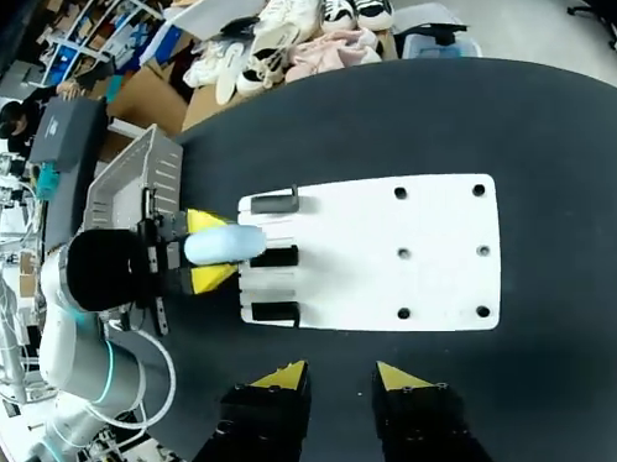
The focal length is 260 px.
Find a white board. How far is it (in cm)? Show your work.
Location: (419, 252)
Endpoints: (369, 179), (369, 330)
Span in pixels = 330 − 179 = 151 px
Physical span ≈ 15.8 cm
Depth = focal length × physical span ÷ span in pixels = 260 × 15.8 ÷ 151 = 27.2 cm
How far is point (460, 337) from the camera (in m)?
0.24
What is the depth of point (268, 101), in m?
0.31
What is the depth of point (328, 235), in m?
0.28
